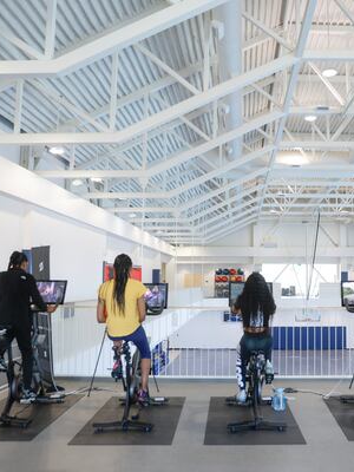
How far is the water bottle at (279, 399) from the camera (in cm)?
448.8
